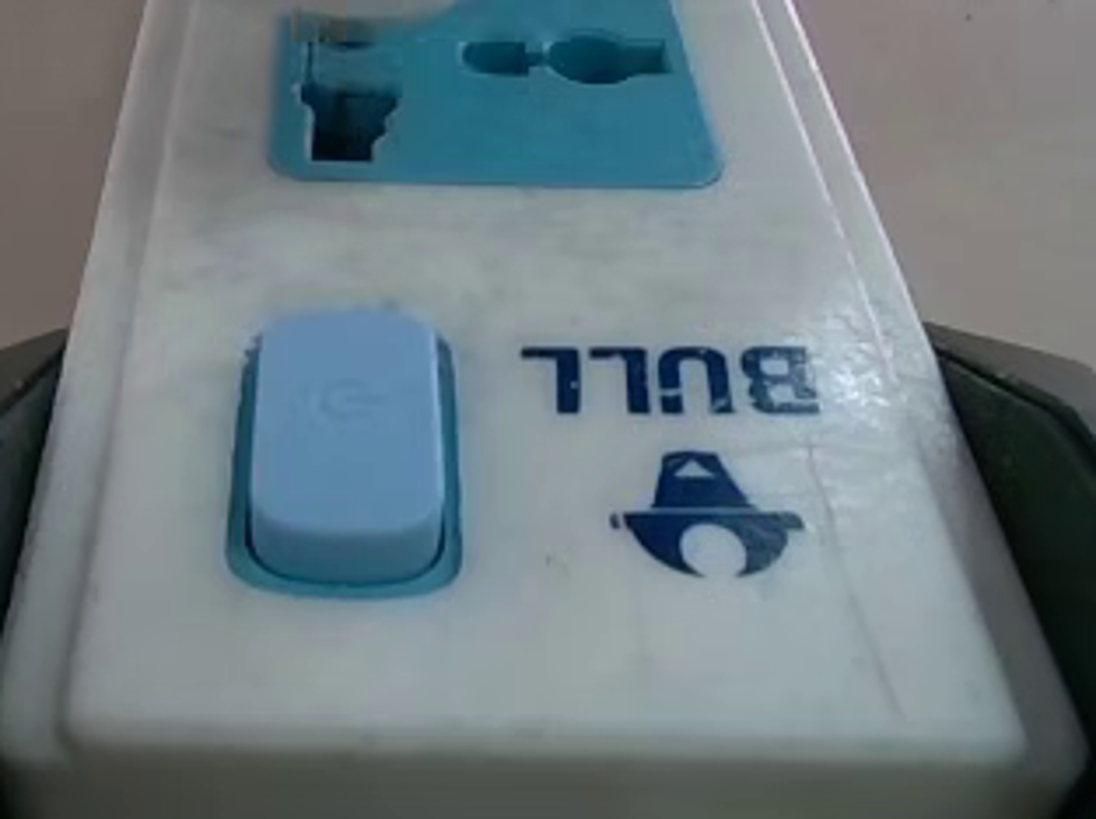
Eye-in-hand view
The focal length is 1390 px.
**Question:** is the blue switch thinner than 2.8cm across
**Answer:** Yes.

